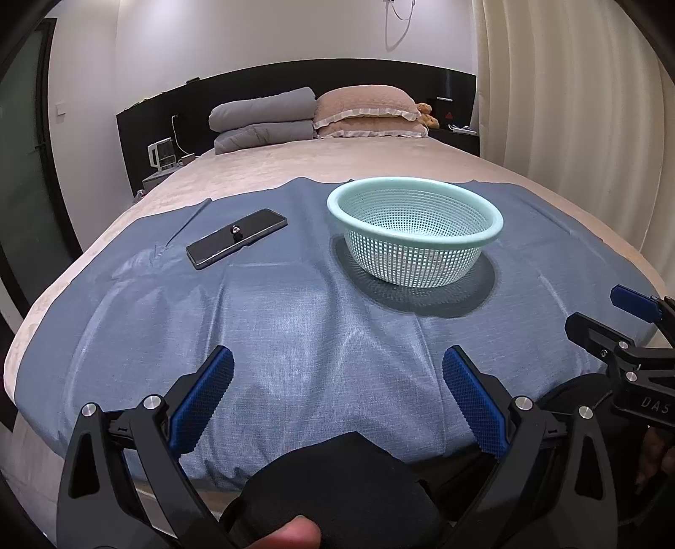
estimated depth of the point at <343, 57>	135.9 cm
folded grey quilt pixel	<261, 120>
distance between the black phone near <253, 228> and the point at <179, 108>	183.7 cm
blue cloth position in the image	<317, 317>
